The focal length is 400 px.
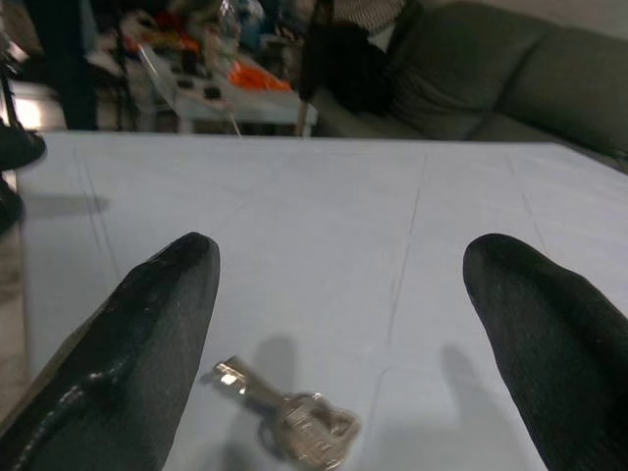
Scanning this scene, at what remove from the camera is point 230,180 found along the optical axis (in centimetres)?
29.3

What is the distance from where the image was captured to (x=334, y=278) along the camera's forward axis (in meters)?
0.229

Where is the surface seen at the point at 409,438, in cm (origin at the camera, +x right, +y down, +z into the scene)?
(3.7, 8.1, 15.6)

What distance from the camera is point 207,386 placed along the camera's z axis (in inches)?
6.07

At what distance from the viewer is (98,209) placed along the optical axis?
22.6 centimetres

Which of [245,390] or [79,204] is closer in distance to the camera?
[245,390]

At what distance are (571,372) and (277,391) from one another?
0.385ft

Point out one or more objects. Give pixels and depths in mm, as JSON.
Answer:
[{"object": "keys", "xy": [295, 420], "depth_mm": 149}]

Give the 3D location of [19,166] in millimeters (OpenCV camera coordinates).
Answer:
(-129, -28, 176)

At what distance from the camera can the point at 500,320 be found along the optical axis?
0.087 m

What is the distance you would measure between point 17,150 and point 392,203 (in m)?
0.248

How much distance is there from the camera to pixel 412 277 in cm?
24.9

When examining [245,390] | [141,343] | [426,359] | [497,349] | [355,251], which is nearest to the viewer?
[141,343]

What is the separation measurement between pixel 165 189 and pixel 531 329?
0.235 m

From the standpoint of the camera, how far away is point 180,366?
0.073 m

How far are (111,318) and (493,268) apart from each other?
0.253 ft

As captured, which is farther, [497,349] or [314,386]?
[314,386]

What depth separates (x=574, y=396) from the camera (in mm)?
64
